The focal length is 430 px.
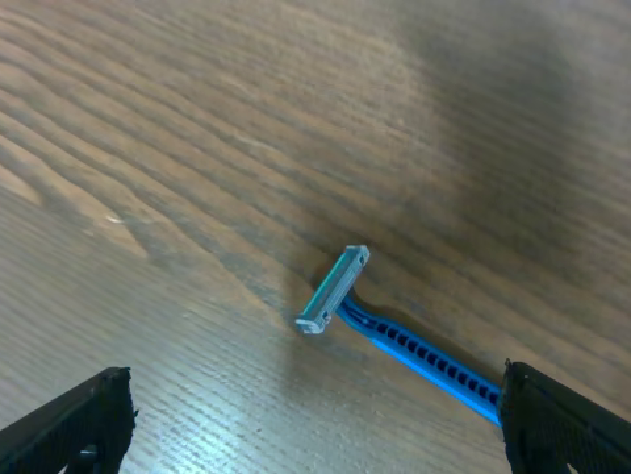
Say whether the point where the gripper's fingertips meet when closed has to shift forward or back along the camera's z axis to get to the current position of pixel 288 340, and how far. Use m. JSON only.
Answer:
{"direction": "forward", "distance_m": 0.083}

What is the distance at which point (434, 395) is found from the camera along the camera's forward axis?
0.562 ft

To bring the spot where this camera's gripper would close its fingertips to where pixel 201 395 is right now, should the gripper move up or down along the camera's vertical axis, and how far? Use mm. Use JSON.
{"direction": "down", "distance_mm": 32}

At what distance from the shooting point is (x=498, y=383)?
17.1 cm

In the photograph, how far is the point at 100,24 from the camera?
211 millimetres

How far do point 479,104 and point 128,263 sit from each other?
0.17 m

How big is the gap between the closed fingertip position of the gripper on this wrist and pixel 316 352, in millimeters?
83

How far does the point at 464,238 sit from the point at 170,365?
0.444 ft

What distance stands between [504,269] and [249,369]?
0.11 metres

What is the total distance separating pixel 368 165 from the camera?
19.0cm

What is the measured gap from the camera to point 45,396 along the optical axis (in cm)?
17.8

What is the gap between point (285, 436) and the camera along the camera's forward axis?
171 millimetres

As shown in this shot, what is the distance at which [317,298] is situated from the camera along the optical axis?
6.43 inches

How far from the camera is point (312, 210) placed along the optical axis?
0.19 meters

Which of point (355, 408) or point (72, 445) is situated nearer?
point (72, 445)

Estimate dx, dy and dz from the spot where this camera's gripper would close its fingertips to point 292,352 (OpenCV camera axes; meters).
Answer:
(-0.007, 0.014, 0.082)

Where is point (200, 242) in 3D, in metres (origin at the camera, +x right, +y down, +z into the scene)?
(-0.051, 0.003, 0.187)

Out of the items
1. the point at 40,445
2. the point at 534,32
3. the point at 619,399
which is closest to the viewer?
the point at 40,445

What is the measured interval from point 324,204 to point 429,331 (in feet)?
0.23

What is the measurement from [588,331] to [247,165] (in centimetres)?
15.9

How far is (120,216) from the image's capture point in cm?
19.1

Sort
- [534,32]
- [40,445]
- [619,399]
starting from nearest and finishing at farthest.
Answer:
1. [40,445]
2. [619,399]
3. [534,32]

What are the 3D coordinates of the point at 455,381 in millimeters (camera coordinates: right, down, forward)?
(54, 55, 164)

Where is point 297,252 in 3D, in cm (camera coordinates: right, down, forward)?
(-0.8, 0.7, 18.4)

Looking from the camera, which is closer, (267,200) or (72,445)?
(72,445)

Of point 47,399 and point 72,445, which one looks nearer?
point 72,445

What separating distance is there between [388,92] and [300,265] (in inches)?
3.48
